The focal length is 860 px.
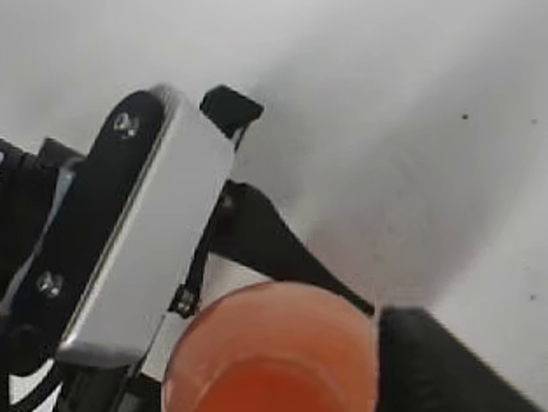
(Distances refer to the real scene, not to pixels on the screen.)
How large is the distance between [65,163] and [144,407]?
0.313 feet

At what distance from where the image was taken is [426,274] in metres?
0.393

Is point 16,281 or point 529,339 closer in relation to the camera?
point 16,281

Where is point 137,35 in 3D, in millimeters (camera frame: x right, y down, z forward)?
(-67, -83, 416)

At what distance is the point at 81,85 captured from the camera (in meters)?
0.415

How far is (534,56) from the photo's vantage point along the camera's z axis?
401 mm

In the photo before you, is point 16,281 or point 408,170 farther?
point 408,170

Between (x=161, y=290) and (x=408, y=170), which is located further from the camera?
(x=408, y=170)

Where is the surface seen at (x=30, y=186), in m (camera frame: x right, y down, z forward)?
(-0.074, -0.006, 0.257)

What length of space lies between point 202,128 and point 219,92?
9.3cm

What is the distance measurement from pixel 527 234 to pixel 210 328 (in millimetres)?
235

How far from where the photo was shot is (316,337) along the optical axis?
0.575ft

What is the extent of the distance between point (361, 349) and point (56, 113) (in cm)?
27.4

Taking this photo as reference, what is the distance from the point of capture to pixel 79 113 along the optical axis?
41.3 cm

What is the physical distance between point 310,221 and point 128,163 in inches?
7.73

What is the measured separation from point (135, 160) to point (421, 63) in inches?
8.88

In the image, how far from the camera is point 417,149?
1.312 ft

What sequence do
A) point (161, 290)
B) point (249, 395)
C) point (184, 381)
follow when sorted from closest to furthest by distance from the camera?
point (249, 395)
point (184, 381)
point (161, 290)

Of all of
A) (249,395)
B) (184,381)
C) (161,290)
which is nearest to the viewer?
(249,395)

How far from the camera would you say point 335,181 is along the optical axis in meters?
0.401

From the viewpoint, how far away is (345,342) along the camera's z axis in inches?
7.08

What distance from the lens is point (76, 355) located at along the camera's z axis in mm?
203

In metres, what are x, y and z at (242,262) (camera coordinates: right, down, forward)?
(-0.011, 0.020, 0.304)
